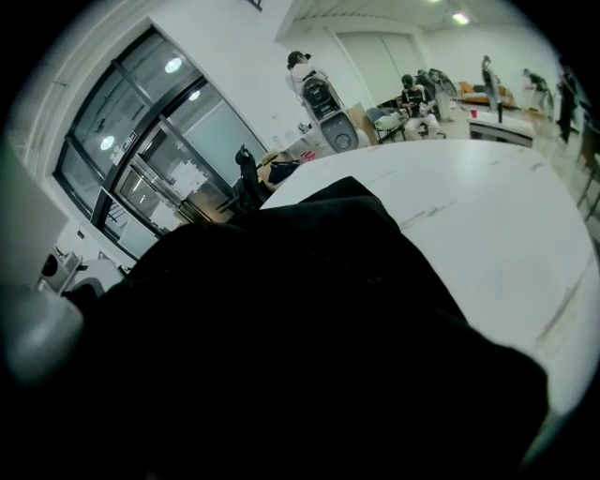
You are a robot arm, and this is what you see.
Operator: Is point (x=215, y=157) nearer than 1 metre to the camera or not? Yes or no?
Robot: no
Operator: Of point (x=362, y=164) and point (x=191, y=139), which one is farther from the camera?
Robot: point (x=191, y=139)
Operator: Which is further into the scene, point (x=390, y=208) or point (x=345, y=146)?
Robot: point (x=345, y=146)
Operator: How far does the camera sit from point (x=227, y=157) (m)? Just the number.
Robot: 2.05
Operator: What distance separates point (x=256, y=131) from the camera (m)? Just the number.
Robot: 1.78
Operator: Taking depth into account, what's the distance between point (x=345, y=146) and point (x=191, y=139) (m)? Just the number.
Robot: 2.38
